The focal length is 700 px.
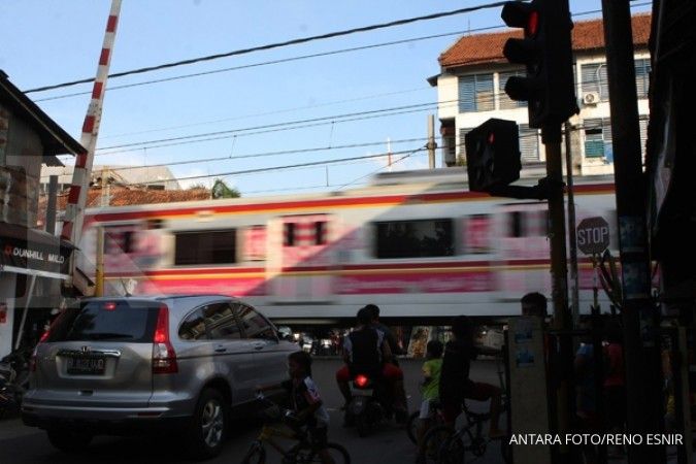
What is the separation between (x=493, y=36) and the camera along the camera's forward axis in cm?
3853

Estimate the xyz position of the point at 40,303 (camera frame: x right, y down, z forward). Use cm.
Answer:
(-574, 134, 1314)

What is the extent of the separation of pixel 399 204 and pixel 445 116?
21386mm

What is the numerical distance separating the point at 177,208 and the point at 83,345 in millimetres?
11791

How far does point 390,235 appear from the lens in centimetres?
1653

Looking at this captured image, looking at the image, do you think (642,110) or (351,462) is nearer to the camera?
(351,462)

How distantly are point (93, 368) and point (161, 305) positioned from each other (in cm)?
87

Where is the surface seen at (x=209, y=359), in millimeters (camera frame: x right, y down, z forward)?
(-1423, 1311, 7238)

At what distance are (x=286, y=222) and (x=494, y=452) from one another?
1068 centimetres

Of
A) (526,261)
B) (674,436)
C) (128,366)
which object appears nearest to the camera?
(674,436)

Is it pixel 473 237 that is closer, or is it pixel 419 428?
pixel 419 428

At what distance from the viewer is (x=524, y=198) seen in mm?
5074

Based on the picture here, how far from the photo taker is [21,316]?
13133 millimetres

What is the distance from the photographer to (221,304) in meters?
8.00

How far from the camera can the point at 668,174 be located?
502 centimetres

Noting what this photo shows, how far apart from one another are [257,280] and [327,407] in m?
7.89

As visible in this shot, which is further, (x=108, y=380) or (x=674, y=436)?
(x=108, y=380)

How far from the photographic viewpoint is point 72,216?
13.9 meters

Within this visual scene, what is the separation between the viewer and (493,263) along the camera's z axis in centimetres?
1564

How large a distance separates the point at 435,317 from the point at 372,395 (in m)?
7.76

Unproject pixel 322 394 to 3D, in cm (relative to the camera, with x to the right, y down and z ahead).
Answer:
(-41, 256, 1109)

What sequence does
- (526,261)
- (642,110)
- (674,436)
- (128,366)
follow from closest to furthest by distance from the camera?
(674,436)
(128,366)
(526,261)
(642,110)

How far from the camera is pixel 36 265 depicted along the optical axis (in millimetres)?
12117
